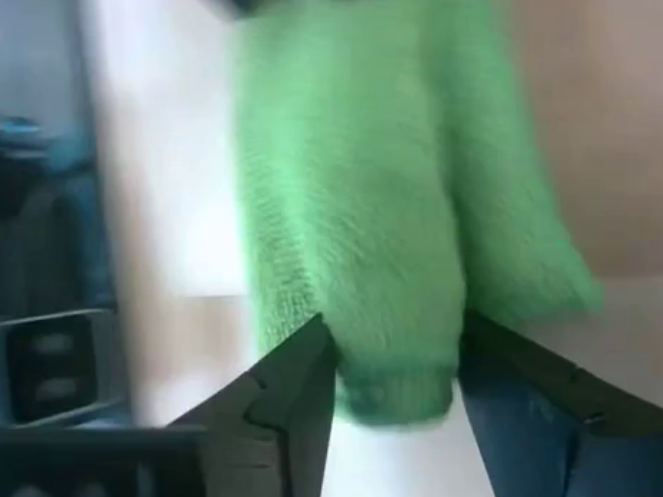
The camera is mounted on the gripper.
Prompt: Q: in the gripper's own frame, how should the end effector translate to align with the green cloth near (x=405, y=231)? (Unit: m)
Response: right 0.000, then up 0.026

